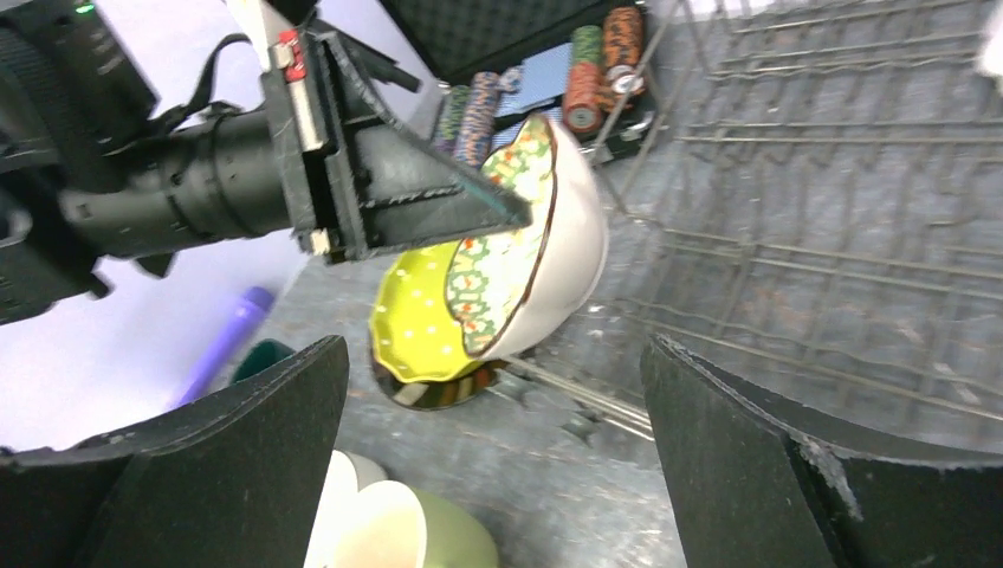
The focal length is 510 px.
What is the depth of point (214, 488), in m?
0.079
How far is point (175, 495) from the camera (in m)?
0.069
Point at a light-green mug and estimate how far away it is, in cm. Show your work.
Position in the image: (399, 520)
Edges: (344, 524), (479, 524)
Size in pixels = 479 - 344 = 135 px
True size ~ 9.2 cm
Distance = focal length * true size / size in pixels = 510 * 9.2 / 135 = 34.8 cm
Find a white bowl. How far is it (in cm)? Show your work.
Position in the image: (551, 277)
Edges: (496, 358), (570, 134)
Size in pixels = sqrt((570 - 496)**2 + (358 - 134)**2) = 236 px
True size ~ 8.8 cm
Distance = focal length * true size / size in pixels = 510 * 8.8 / 236 = 19.0 cm
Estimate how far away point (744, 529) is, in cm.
8.7
